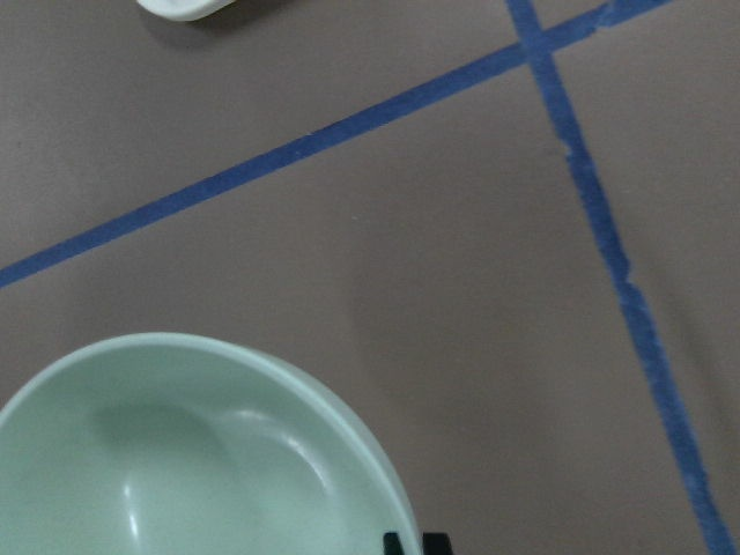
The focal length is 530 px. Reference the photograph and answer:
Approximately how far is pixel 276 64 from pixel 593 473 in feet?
0.756

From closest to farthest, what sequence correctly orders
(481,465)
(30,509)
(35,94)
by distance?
(30,509), (481,465), (35,94)

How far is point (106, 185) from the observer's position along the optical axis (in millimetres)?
280

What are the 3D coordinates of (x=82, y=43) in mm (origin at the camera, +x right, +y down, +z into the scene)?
(-153, -123, 282)

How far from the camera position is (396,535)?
0.187 metres

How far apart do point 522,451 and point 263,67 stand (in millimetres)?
211

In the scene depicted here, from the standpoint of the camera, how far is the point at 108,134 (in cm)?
27.9

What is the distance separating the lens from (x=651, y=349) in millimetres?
215

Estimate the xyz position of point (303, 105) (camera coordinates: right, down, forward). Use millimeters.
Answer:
(-32, -80, 251)

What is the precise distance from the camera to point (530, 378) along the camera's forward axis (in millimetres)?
227

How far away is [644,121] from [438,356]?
0.419 ft

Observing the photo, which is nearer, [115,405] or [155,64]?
[115,405]

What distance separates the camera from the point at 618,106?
0.216m

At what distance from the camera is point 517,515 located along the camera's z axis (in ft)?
0.754

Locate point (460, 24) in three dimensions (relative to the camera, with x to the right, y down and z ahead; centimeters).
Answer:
(3.9, -10.8, 23.1)

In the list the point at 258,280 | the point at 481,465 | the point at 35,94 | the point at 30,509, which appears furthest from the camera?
the point at 35,94

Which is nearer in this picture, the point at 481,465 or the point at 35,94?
the point at 481,465

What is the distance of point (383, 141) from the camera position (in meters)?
0.241

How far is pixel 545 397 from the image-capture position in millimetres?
226

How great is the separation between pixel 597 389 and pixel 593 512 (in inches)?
2.04

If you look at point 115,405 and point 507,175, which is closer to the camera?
point 115,405

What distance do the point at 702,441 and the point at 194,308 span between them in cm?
23.2

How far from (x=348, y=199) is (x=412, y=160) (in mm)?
34
